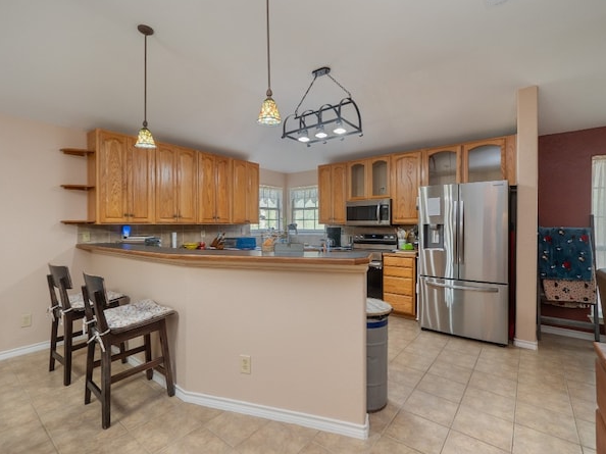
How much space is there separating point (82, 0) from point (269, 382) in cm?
287

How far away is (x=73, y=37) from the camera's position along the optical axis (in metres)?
2.28

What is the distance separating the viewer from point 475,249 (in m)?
3.14

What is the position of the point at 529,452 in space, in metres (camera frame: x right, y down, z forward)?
(1.27, 1.26, 1.61)

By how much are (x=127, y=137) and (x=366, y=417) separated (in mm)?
3624

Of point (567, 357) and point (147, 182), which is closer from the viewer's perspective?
point (567, 357)

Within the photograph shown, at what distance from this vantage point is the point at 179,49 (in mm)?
2473

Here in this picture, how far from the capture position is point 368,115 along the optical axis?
3.67 m

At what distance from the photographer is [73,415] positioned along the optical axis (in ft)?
6.53

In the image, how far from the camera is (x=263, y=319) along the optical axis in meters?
1.91

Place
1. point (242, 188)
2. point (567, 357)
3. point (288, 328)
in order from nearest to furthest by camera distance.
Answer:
point (288, 328)
point (567, 357)
point (242, 188)

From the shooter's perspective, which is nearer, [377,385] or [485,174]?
[377,385]

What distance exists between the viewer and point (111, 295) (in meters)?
2.65

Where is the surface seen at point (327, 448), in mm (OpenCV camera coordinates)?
(143, 1257, 1650)

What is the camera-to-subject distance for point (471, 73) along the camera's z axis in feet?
9.00

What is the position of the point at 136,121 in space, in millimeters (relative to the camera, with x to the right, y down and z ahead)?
(-1953, -1232, 3421)

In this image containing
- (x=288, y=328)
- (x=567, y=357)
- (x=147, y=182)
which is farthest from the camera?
(x=147, y=182)

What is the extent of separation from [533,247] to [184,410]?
134 inches

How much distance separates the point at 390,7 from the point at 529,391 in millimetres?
2993

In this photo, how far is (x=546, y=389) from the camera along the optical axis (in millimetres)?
2227

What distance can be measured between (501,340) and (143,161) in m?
4.50

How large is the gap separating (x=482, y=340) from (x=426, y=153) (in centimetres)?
247

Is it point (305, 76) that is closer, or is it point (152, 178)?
point (305, 76)
